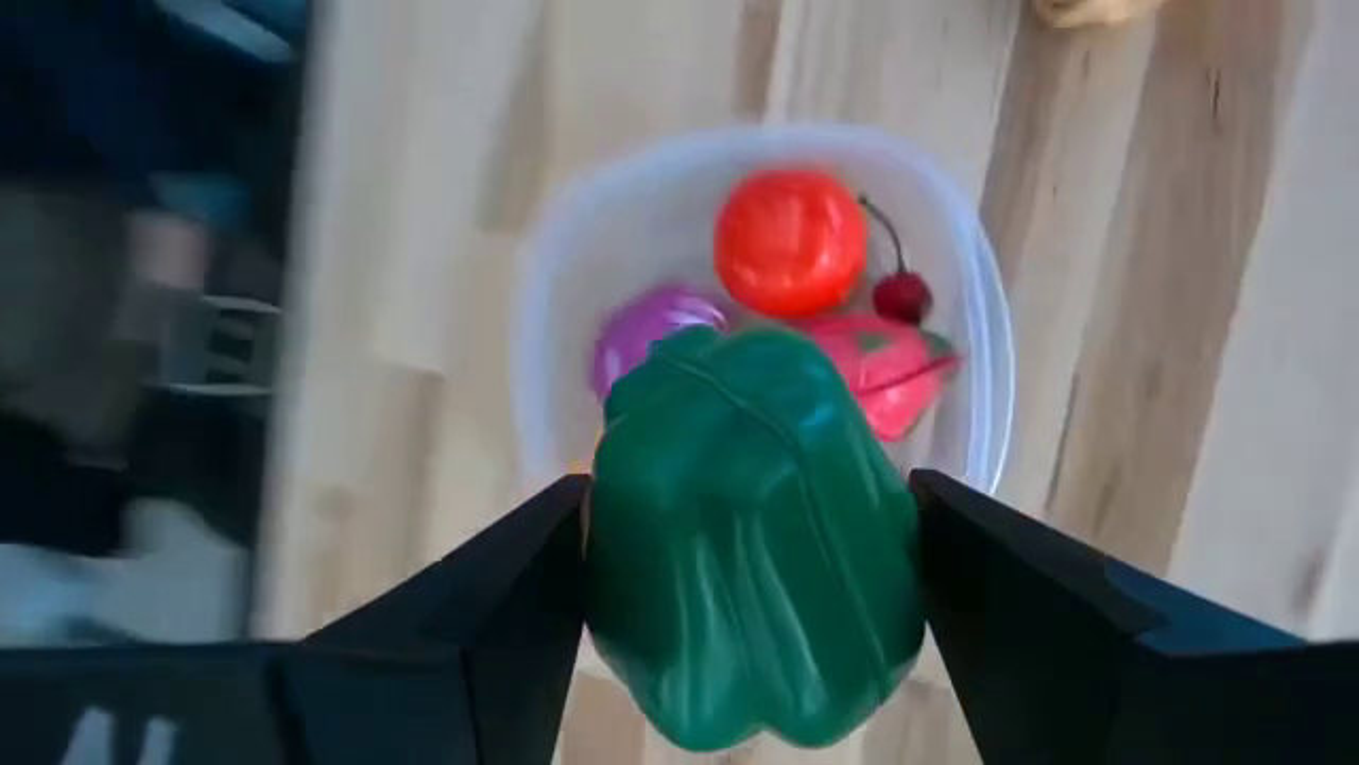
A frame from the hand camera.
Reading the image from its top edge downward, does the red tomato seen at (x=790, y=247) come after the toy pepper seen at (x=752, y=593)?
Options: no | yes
no
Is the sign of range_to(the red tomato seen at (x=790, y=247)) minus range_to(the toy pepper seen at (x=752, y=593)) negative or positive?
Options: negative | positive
positive
